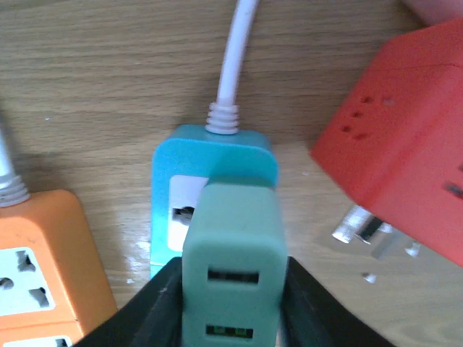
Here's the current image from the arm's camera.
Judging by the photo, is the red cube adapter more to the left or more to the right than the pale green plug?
right
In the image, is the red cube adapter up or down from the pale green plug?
up
